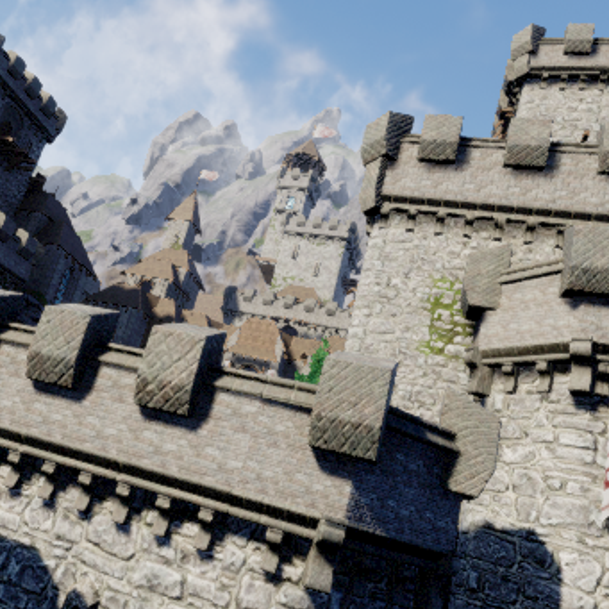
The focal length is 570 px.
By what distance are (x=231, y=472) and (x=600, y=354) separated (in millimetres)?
10171

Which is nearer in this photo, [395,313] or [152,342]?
[152,342]

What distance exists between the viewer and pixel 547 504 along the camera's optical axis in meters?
15.2

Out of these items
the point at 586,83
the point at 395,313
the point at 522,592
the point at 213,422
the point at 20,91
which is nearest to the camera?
the point at 213,422

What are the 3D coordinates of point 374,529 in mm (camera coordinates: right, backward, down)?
(1354, -11595, 4545)

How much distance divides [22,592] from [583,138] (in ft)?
111

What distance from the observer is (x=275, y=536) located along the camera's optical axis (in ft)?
37.1

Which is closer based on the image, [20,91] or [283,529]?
[283,529]

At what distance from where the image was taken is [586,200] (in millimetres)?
21059

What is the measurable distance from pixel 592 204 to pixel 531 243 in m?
2.30

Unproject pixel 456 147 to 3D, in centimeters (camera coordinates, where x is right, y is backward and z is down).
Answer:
(545, -2214, -573)

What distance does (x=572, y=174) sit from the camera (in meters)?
21.5

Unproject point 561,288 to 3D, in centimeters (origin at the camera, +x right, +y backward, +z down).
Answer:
(691, -1665, -40)

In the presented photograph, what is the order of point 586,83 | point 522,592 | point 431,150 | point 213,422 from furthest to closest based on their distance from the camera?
point 586,83 → point 431,150 → point 522,592 → point 213,422

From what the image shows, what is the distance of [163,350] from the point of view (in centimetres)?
1244

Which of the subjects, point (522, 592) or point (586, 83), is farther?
point (586, 83)

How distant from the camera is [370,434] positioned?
1112 cm

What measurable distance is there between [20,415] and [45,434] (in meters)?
0.90

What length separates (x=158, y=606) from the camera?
37.5 feet

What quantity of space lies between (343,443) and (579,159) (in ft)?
51.5

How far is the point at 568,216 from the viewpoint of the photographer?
21.0 metres

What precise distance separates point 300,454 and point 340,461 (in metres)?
0.80

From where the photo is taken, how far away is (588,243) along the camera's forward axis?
16.2 m
